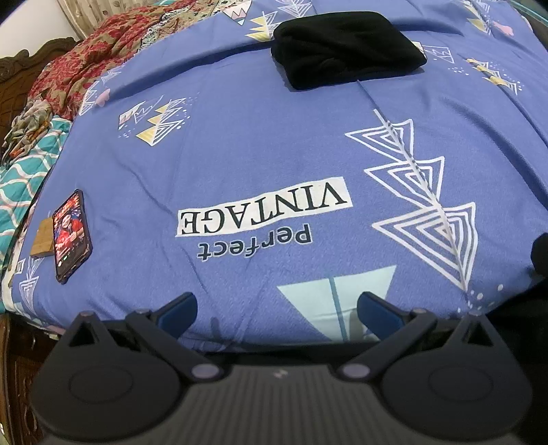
depth of the black pants seen at 346,47 = 27.4 centimetres
depth reading for the spot at 313,276 = 18.7 centimetres
camera range to the blue bedspread seen at 239,154 = 27.7 centimetres
